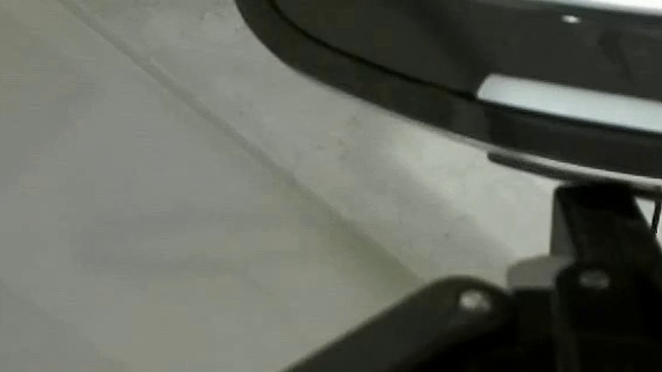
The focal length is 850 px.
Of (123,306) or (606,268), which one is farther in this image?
(123,306)

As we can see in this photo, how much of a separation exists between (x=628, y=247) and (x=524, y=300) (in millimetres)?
23

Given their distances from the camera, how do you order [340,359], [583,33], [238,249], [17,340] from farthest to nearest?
[238,249], [17,340], [583,33], [340,359]

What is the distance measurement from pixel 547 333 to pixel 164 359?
556 millimetres

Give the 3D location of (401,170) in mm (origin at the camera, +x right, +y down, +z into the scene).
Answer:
(59, -13, 705)

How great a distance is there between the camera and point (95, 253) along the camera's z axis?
0.652m

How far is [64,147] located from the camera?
0.669 meters

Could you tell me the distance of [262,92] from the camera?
0.720 m

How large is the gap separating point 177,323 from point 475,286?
558mm

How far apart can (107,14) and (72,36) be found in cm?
3.2

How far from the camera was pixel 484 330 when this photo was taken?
114 mm

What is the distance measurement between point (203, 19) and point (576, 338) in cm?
65.7

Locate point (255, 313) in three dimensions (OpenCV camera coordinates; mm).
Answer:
(-57, 99, 679)

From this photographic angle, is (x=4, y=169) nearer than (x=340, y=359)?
No

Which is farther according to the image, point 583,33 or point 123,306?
point 123,306

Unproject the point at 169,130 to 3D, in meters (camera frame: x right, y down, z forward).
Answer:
(-0.127, -0.045, 0.701)

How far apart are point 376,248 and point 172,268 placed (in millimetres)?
171

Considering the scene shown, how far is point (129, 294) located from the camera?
25.64 inches

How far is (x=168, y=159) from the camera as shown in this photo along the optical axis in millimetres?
693

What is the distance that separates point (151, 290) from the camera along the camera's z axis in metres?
0.657

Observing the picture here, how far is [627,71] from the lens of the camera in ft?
0.514

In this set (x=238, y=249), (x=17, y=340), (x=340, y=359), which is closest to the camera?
(x=340, y=359)

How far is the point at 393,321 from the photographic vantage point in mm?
116
